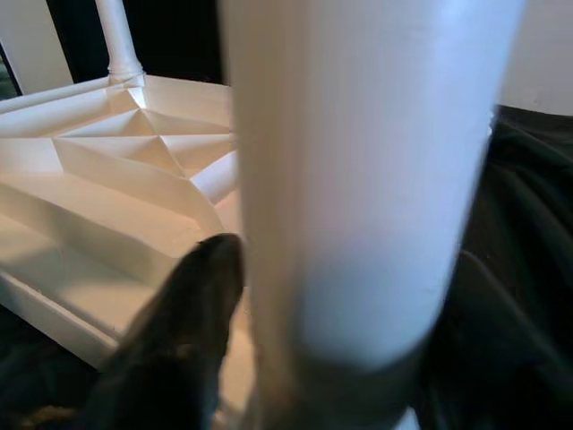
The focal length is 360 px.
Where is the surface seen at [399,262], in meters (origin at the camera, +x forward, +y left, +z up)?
(0.053, -0.017, -0.007)

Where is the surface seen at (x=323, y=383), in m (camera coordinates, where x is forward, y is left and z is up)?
(0.063, -0.007, -0.030)

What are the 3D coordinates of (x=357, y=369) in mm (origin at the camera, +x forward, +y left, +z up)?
(59, -12, -26)

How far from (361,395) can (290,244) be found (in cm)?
3.2

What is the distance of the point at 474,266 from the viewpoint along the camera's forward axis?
6.7 centimetres

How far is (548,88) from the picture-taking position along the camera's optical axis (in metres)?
0.420

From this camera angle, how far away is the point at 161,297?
0.225ft

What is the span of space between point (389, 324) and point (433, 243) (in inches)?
0.57

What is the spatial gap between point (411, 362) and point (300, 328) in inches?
0.84

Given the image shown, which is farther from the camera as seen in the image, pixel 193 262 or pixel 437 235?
pixel 193 262

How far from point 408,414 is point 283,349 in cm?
2.6

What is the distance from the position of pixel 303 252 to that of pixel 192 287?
0.090 feet

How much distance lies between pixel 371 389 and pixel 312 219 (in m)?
0.033

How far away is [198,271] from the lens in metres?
0.074

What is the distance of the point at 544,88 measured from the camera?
0.422 m

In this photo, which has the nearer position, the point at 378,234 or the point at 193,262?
the point at 378,234

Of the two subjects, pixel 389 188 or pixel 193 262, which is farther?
pixel 193 262

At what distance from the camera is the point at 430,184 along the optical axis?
50 millimetres

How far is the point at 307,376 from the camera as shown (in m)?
0.063

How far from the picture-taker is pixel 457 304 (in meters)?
0.065

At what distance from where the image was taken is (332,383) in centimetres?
6.2
